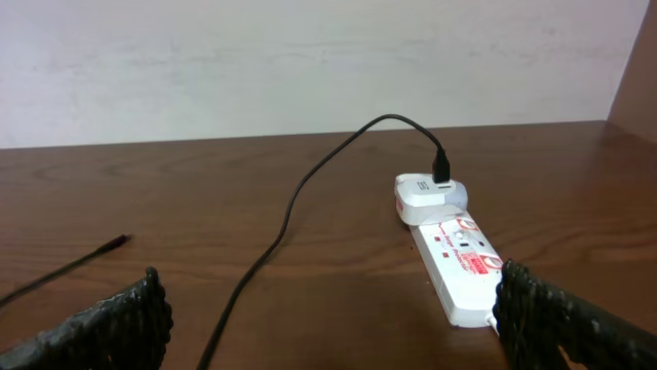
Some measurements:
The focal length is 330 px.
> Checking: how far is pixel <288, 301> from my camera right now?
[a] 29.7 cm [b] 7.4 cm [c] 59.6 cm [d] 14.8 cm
[a]
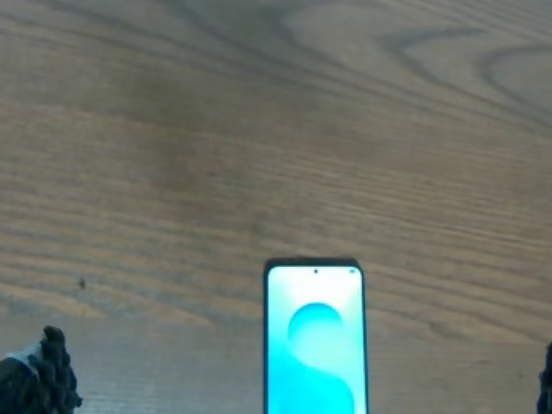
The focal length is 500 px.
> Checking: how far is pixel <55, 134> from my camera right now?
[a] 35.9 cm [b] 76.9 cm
[a]
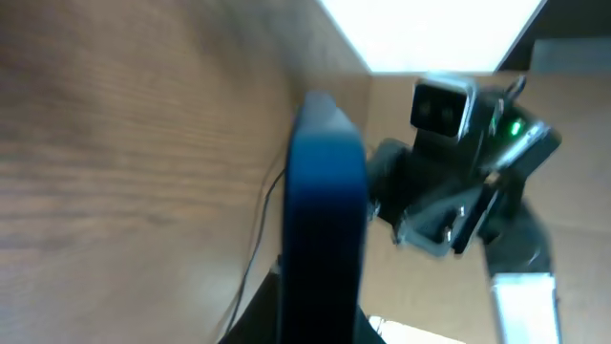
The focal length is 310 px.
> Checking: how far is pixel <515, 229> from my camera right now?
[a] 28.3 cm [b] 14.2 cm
[a]
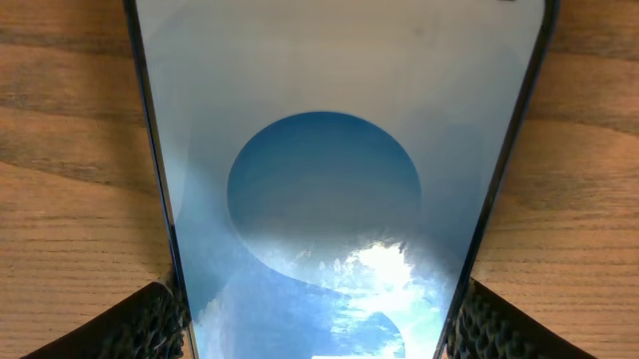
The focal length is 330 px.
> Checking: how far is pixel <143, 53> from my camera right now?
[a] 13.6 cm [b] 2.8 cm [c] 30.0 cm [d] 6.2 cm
[d]
